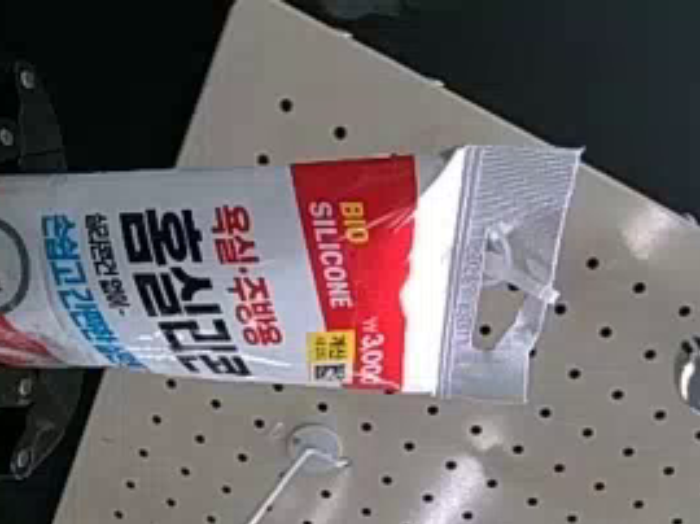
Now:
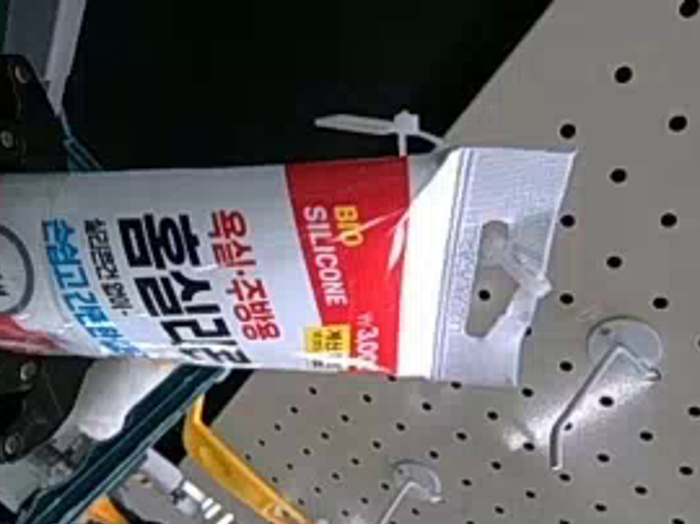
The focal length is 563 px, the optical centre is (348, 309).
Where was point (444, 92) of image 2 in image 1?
hidden
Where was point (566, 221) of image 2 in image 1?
hidden
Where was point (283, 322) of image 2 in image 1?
moved
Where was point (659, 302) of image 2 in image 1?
[322, 405]
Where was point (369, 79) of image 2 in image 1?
hidden
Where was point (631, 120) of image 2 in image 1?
hidden
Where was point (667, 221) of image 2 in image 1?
hidden
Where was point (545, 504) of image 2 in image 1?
out of view
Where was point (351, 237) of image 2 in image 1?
moved
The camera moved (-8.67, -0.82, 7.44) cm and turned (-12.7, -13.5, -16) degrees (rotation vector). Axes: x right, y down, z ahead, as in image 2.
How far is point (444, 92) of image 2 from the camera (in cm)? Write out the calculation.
In image 1: hidden, so can't triangulate
Depth ≈ 26.6 cm
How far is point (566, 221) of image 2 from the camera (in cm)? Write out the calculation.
In image 1: hidden, so can't triangulate
Depth ≈ 26.1 cm
